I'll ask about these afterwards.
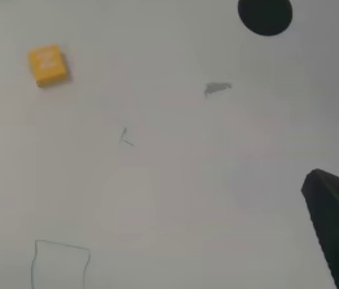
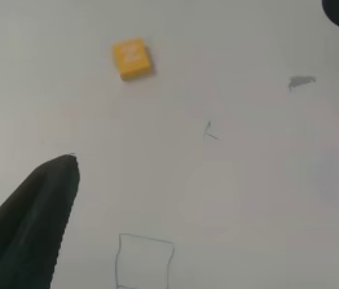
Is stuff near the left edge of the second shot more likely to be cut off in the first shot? yes
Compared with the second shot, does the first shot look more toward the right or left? right
